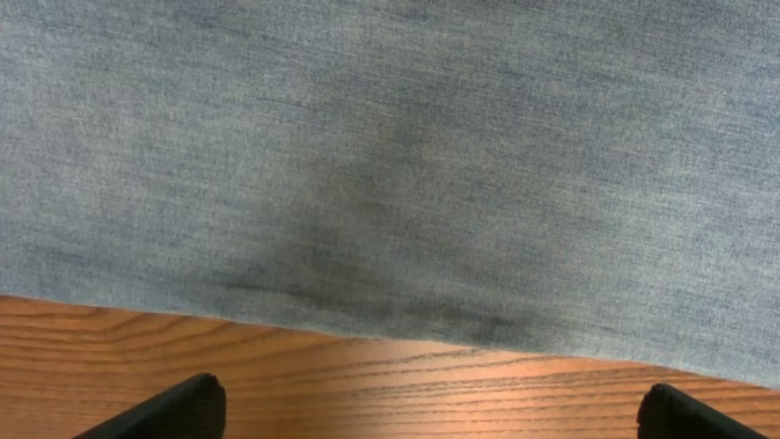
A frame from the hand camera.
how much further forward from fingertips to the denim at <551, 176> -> That'd be 11.2 cm.
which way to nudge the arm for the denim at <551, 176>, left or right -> The denim at <551, 176>? right.
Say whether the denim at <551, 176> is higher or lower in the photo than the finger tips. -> In the photo, the denim at <551, 176> appears higher than the finger tips.
